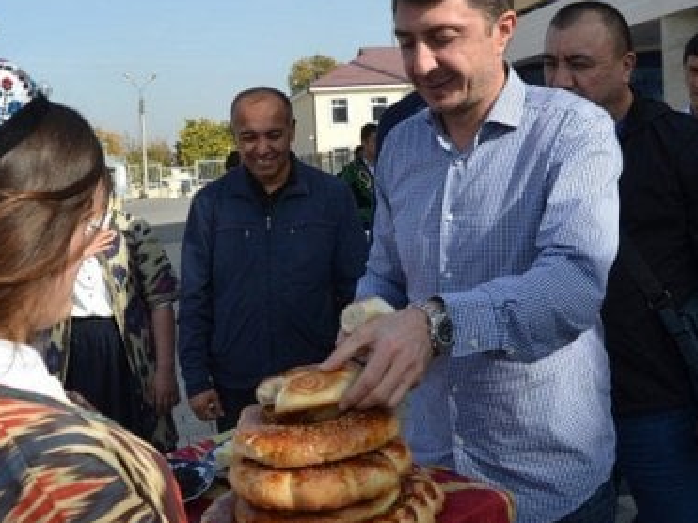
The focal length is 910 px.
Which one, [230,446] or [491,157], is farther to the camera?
[491,157]

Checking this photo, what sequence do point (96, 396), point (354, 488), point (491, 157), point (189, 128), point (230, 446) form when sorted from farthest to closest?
point (189, 128), point (96, 396), point (491, 157), point (230, 446), point (354, 488)

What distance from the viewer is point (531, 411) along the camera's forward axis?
2.09 meters

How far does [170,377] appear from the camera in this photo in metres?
4.09

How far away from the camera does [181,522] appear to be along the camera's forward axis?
136 centimetres

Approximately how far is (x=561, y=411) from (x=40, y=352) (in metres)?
1.19

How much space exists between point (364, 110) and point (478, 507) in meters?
54.5

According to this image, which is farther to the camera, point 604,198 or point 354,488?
point 604,198

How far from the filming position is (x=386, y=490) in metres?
1.58

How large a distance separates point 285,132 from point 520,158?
7.22 ft

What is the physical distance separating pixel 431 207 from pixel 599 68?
1130mm

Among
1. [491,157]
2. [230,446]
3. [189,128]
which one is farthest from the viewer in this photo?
[189,128]

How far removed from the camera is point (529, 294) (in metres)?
1.77

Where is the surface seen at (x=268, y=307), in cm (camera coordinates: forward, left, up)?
(399, 36, -20)

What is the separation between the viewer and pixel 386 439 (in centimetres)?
160

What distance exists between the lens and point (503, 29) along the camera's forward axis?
82.8 inches

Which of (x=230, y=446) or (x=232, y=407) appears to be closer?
(x=230, y=446)

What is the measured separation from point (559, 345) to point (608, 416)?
52 centimetres

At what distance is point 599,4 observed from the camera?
3.20 meters

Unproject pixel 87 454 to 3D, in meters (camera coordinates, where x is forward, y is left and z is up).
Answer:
(1.19, 0.34, -0.25)

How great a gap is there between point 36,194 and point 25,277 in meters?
0.12

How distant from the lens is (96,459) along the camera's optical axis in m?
1.20

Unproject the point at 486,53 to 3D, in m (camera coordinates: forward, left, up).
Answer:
(2.07, -0.32, 0.48)
